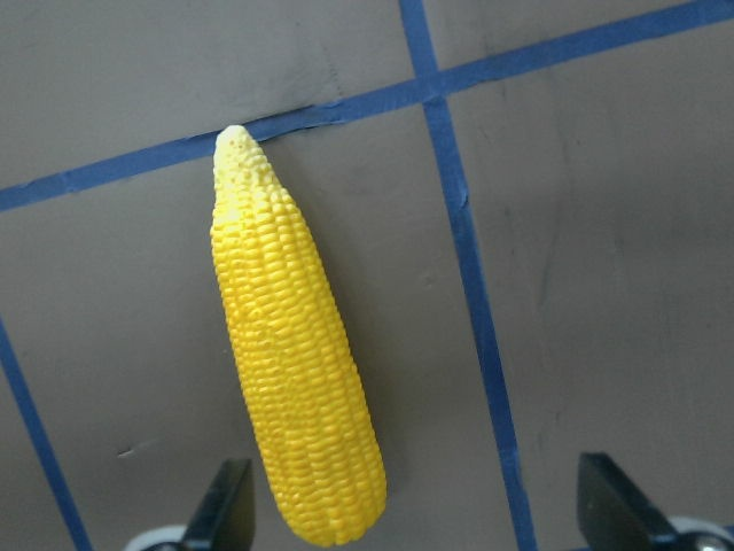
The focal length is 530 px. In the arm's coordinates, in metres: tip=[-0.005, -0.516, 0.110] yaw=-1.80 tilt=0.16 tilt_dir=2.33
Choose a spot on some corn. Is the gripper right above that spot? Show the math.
Corn: at (299, 378)
Where the gripper would land: (413, 346)
Error right in the image ~ -0.047 m
Error up in the image ~ 0.001 m
Image right, in the arm's axes = (cos(yaw), sin(yaw)) = (cos(-1.80), sin(-1.80)) = (-0.227, -0.974)
Image up, in the arm's axes = (-sin(yaw), cos(yaw)) = (0.974, -0.227)
Move = error right * image right + error up * image up = -0.047 * (-0.227, -0.974) + 0.001 * (0.974, -0.227) = (0.012, 0.046) m
Target = tip + move = (-0.005, -0.516) + (0.012, 0.046) = (0.007, -0.470) m
Length of the move = sqrt(0.012**2 + 0.046**2) = 0.048 m
Lined up (within 0.02 m)? 0.048 >= 0.02, so no
